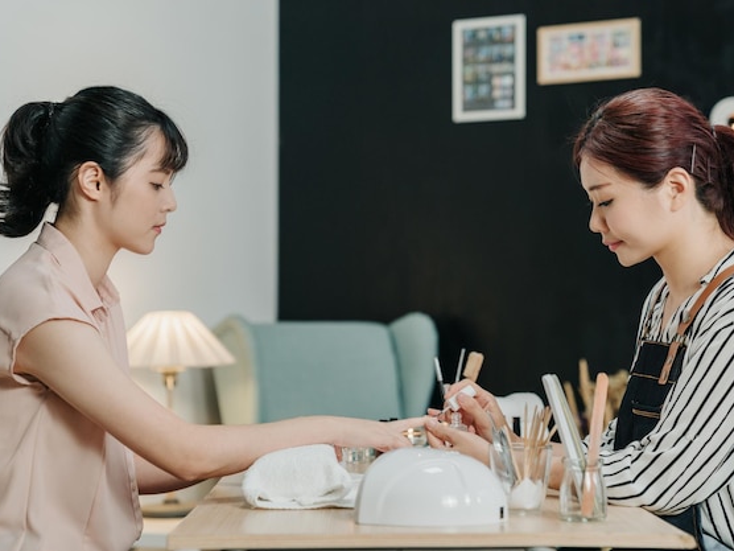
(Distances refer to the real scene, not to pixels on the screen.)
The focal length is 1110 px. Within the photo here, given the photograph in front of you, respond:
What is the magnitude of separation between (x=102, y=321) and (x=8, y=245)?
1.63 metres

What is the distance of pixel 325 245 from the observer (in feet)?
17.9

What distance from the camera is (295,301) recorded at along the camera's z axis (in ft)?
18.0

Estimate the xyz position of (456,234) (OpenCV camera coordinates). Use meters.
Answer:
(0.42, -0.19, 5.27)

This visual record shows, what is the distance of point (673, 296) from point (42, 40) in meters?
2.38

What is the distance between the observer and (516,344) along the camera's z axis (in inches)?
203

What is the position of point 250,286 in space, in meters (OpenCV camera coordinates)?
(-0.56, 0.05, 5.29)

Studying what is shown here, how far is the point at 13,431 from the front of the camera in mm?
1677

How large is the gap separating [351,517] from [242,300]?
147 inches

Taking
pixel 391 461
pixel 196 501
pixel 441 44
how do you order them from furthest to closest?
pixel 441 44, pixel 196 501, pixel 391 461

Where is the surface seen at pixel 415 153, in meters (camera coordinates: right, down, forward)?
(0.23, -0.58, 5.33)

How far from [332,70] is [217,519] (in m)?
4.19

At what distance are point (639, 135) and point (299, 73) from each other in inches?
150

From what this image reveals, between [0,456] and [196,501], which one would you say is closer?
[0,456]

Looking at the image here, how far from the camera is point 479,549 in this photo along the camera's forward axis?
1.40 metres

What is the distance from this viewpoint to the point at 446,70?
5.30m

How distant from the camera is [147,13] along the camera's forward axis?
442 cm

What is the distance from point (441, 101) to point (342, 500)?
3.89m

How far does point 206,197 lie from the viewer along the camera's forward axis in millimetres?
4852

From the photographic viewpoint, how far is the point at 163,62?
4.53 m

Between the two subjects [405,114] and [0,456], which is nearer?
[0,456]

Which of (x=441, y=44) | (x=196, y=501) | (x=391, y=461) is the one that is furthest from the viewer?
(x=441, y=44)
